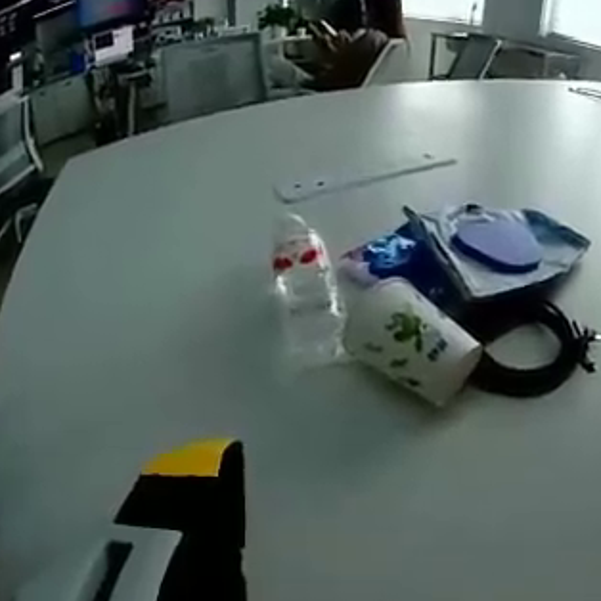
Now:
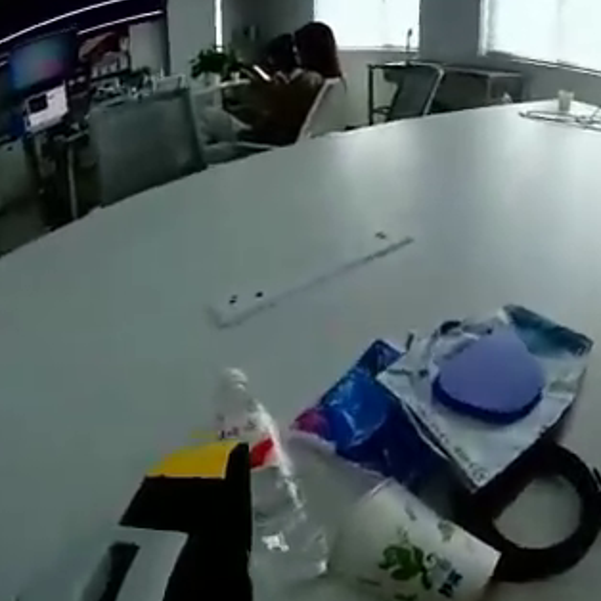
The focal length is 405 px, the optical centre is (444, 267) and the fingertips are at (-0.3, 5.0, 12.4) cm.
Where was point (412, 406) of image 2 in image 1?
[433, 239]
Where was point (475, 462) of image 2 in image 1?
[475, 284]
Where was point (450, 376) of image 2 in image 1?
[467, 232]
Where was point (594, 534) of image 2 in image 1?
[569, 371]
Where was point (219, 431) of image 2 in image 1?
[274, 261]
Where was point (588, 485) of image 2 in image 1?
[566, 332]
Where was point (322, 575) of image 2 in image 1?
[338, 359]
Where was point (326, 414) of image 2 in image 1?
[365, 252]
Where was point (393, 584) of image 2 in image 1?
[392, 348]
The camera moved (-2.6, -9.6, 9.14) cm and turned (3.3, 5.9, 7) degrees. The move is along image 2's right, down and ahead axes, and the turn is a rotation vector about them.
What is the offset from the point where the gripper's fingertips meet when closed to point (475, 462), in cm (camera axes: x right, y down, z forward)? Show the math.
In image 1: (475, 284)
Lens distortion: too large to triangulate
Estimated depth ≈ 24.4 cm
Right of the camera ≈ 2.1 cm
Down from the camera ≈ 12.8 cm
From the fingertips = (right, down, depth) - fingertips = (2.1, 12.8, 24.4) - (-0.3, 5.0, 12.4) = (2.4, 7.8, 12.0) cm
Is that point where the fingertips would close? no
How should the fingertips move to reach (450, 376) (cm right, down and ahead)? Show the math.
In image 1: (467, 232)
Lens distortion: small
With the camera's turn undone = (467, 232) rotated by (-3.3, -5.9, -7) degrees = (422, 255)
Parallax in y = 255 - 376 = -121 px
Pixels from centre = 255 - 267 = -12 px
Depth = (focal length * move down - pixels from centre * move ahead) / parallax = (405 * (-9.6) - (-12) * 9.14) / (-121) = (-3888 - (-109.68)) / (-121) = -3778.32 / (-121) = 31.2 cm
Right of the camera ≈ 0.5 cm
Down from the camera ≈ 8.6 cm
From the fingertips = (right, down, depth) - fingertips = (0.5, 8.6, 31.2) - (-0.3, 5.0, 12.4) = (0.8, 3.6, 18.8) cm
Is that point where the fingertips would close? no
